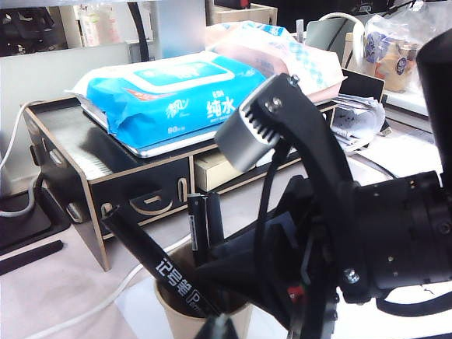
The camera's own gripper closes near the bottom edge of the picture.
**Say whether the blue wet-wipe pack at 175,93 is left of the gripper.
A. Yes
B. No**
A. Yes

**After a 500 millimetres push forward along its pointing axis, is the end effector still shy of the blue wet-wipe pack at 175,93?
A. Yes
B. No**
B. No

